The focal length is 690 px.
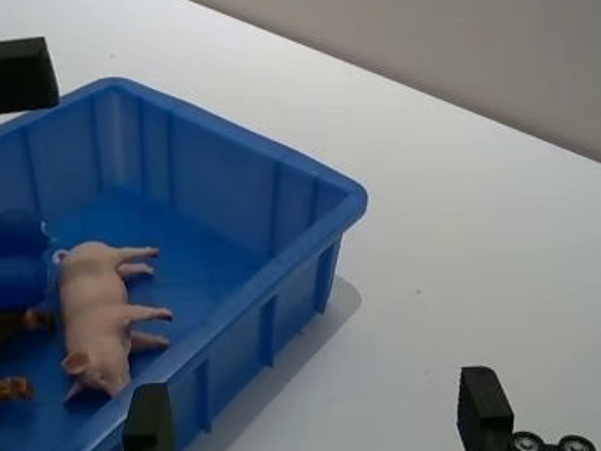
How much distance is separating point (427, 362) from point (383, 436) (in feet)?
0.174

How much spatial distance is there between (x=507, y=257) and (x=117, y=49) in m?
0.373

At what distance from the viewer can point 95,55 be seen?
0.584 meters

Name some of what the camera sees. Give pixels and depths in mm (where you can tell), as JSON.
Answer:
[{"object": "pig", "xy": [98, 326], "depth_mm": 311}, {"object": "box", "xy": [317, 221]}]

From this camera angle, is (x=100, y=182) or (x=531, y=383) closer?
(x=531, y=383)

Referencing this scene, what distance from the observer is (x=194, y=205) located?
41.0cm

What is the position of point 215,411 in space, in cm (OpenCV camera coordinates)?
(-3.8, 8.3, 30.8)

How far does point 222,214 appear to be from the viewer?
400mm

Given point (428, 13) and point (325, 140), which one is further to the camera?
point (428, 13)

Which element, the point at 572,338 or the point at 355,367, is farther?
the point at 572,338

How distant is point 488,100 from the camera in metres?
0.571

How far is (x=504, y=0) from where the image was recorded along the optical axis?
1.715 ft

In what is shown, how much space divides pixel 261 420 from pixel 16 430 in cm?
10.7

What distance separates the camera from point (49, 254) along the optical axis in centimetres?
37.8

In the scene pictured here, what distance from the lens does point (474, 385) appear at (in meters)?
0.164

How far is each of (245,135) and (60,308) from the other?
130 millimetres

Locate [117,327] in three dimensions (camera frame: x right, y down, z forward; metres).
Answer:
(-0.083, 0.047, 0.313)

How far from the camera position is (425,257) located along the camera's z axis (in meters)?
0.420
